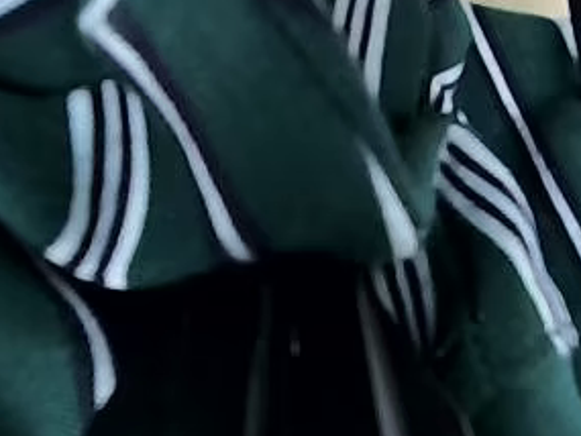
### Depth of the surface at (208, 145) from the viewer?
Around 7.0 centimeters.

### Give me the direct distance from the surface at (249, 245) to the surface at (19, 284).
Around 2.9 centimeters.

### How much distance separates the camera from the surface at (198, 127)?
Around 7.0 centimeters.

### Let me know the depth of the surface at (19, 284).
Around 7.3 centimeters.

